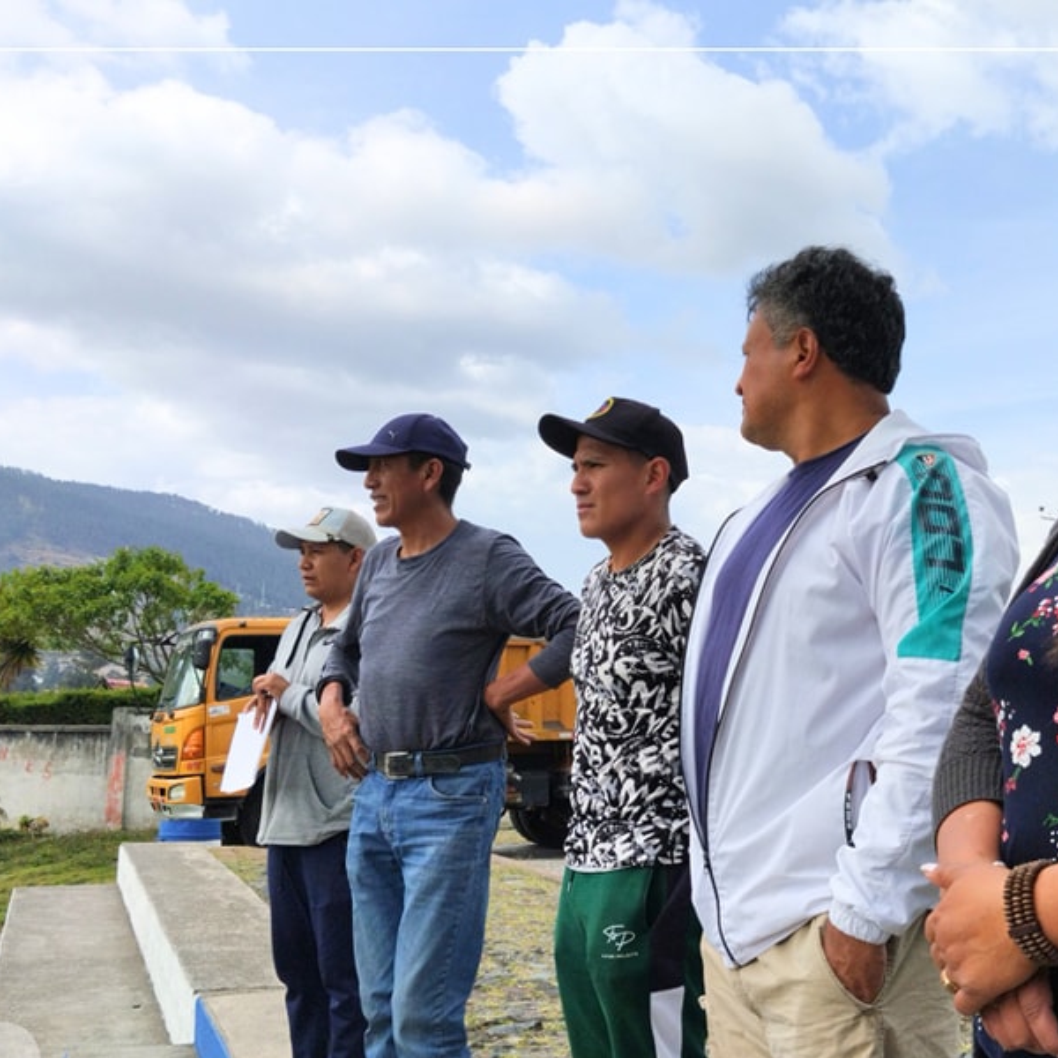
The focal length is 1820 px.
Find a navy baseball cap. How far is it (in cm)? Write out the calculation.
Location: (623, 434)
Opposite edges: (540, 418), (685, 445)
Apparent size = sqrt((685 - 540)^2 + (445 - 418)^2) = 147 px
True size ≈ 29.1 cm
Distance = focal length * true size / apparent size = 1820 * 29.1 / 147 = 360.3 cm
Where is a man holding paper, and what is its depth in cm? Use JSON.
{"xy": [314, 857], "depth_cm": 434.5}
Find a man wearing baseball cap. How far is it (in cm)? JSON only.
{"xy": [630, 801], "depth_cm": 328.1}
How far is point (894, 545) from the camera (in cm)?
277.1
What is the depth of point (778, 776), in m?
2.81
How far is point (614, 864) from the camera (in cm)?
326.0
